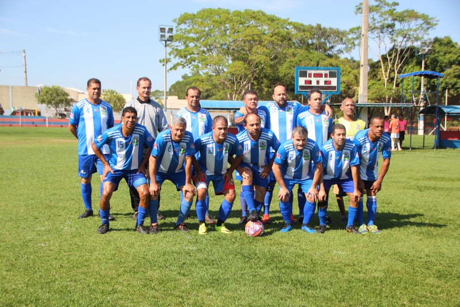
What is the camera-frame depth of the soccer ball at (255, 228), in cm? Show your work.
Opposite edges: (244, 228), (264, 228)
Actual size parallel to the image plane ≈ 27.1 cm
Size in pixels = 264 - 244 = 20 px
Focal length ≈ 420 px
Depth = focal length × actual size / size in pixels = 420 × 27.1 / 20 = 569.1 cm
